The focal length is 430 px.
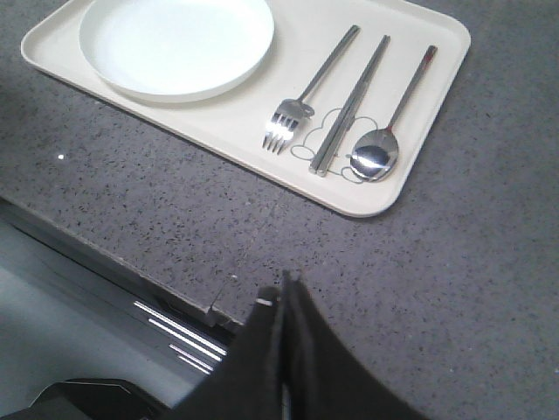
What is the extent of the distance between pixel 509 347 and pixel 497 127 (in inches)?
7.66

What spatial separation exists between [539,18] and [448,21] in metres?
0.113

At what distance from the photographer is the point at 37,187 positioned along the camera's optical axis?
0.341 m

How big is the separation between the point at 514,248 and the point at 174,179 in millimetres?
268

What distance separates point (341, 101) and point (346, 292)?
18.0 cm

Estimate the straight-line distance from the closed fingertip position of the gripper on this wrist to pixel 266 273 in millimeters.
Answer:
195

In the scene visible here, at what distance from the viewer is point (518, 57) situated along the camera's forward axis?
0.436 metres

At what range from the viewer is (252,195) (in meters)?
0.344

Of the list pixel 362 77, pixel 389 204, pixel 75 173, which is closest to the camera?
pixel 389 204

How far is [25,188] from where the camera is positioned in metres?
0.340

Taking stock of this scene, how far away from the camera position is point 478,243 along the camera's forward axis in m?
0.327

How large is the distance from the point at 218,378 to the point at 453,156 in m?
0.344

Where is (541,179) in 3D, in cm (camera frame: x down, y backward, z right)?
(-1.6, -35.8, 21.8)

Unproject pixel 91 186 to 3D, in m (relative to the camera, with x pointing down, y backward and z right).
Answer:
(-0.010, -0.342, -0.147)

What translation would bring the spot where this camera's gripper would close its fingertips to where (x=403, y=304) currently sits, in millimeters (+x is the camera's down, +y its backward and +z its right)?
(41, -185, 86)

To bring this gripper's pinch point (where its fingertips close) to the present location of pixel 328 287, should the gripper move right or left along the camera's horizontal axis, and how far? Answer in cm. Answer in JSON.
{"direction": "right", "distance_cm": 3.4}

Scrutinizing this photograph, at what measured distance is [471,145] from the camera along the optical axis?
375mm

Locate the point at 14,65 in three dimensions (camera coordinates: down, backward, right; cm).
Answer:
(-12.6, -40.8, -24.7)

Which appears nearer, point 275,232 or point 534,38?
point 275,232

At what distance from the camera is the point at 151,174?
35.0 cm

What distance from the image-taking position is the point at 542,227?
0.335 metres

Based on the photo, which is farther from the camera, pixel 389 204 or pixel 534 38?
pixel 534 38

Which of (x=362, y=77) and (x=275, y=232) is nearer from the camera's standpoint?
(x=275, y=232)

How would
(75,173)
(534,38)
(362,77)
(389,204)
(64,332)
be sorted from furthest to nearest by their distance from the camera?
1. (64,332)
2. (534,38)
3. (362,77)
4. (75,173)
5. (389,204)

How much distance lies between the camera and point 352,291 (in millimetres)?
305

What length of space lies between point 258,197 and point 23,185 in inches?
7.30

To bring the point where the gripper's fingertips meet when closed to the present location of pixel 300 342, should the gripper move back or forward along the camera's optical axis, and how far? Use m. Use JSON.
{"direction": "back", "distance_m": 0.032}
